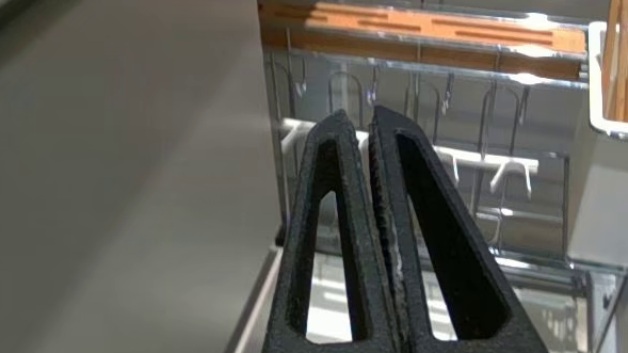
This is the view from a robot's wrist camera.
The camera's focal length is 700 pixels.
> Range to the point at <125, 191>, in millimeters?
about 357 millimeters
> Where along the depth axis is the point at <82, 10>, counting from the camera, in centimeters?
about 29.6 centimeters
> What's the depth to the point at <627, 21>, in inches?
about 22.4 inches
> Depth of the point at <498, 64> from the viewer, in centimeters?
about 64.7 centimeters
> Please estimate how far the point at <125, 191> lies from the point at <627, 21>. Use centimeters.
about 43.5 centimeters
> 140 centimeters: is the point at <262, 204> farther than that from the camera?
no
